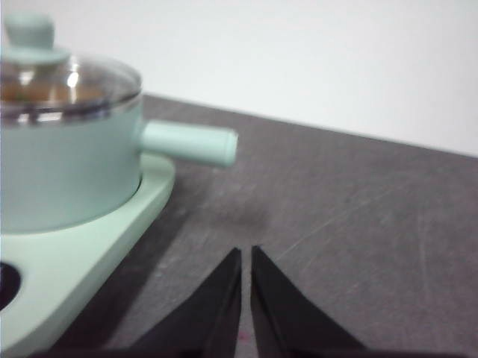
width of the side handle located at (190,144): 3.1cm
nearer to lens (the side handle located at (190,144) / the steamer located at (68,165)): The steamer
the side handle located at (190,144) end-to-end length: 7.8cm
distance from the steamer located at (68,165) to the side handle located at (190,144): 8.9cm
